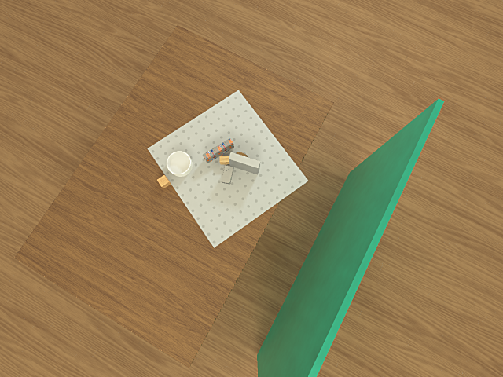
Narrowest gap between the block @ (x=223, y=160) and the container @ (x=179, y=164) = 10.9 centimetres
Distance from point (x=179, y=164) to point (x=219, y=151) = 16.9 centimetres
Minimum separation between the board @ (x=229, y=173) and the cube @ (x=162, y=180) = 19.6 centimetres
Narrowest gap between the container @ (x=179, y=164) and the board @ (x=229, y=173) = 12.5 centimetres
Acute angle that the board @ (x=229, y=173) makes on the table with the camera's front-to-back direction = 12 degrees
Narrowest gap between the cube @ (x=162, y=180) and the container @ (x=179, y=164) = 2.5 centimetres
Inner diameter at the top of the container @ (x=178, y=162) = 8.6 centimetres
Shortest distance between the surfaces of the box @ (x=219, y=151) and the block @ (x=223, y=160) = 0.9 centimetres
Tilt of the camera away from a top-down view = 12 degrees
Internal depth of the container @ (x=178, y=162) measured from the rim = 3.4 centimetres
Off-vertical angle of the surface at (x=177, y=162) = 90 degrees
